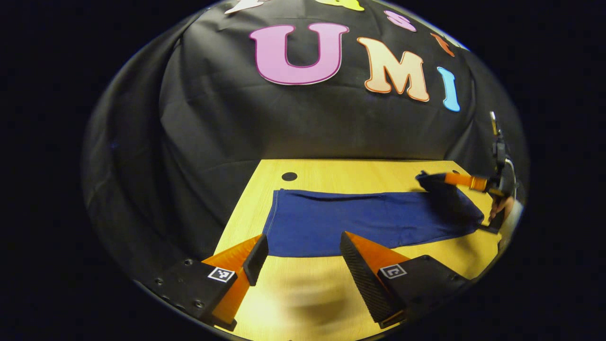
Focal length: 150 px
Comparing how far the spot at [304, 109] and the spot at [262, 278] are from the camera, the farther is the spot at [304, 109].
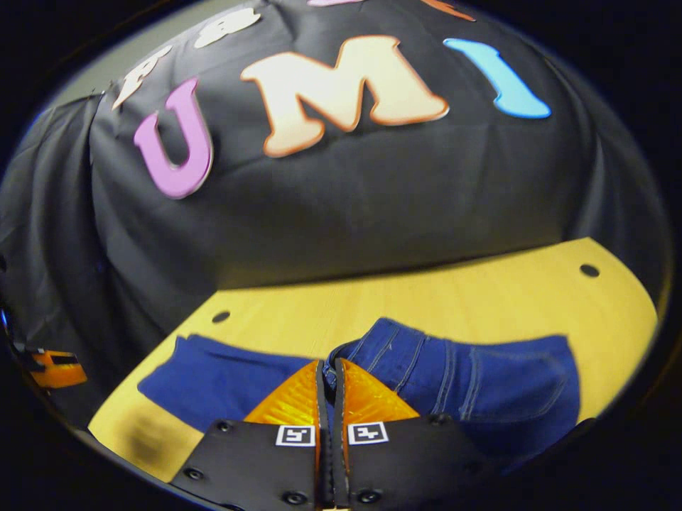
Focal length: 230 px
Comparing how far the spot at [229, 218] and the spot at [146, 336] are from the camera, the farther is the spot at [146, 336].
